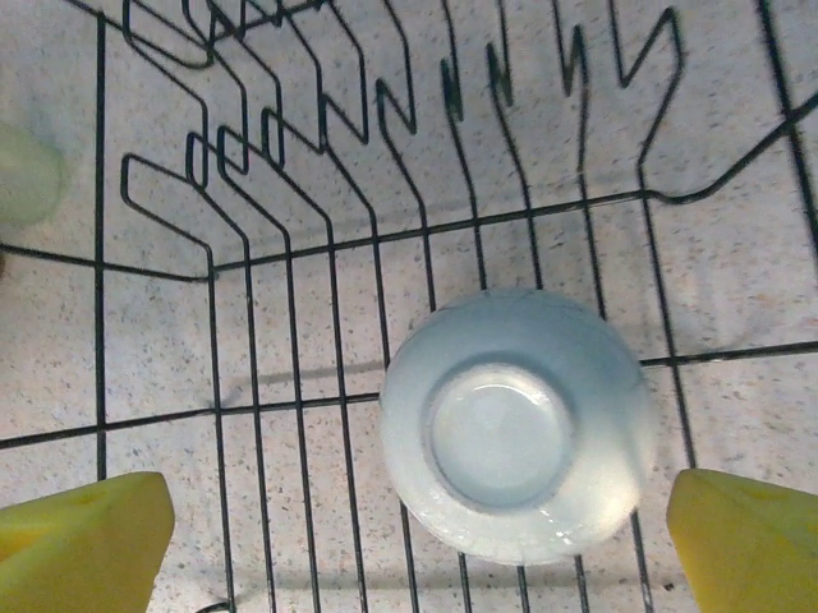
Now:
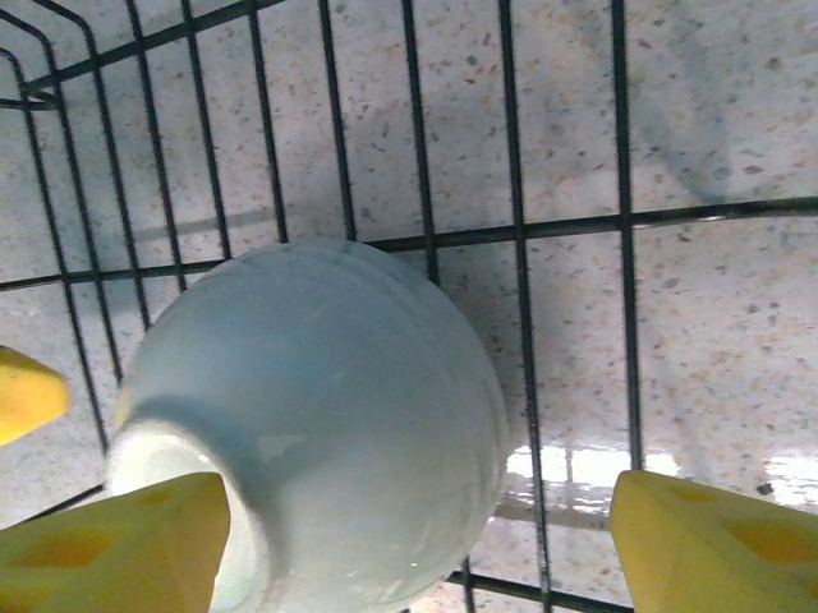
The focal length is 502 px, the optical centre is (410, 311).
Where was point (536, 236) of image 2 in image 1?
hidden
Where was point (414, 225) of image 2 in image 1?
hidden
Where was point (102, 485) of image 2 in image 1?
hidden
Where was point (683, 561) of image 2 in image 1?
on the gripper
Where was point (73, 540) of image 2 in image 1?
on the gripper
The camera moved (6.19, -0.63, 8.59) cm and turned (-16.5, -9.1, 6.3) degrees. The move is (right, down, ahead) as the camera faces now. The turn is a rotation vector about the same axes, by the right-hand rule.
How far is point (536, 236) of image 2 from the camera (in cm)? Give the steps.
Match in image 1: hidden, so can't triangulate
Estimated depth ≈ 15.2 cm
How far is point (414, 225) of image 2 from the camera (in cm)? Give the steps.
Match in image 1: hidden, so can't triangulate
Estimated depth ≈ 16.9 cm
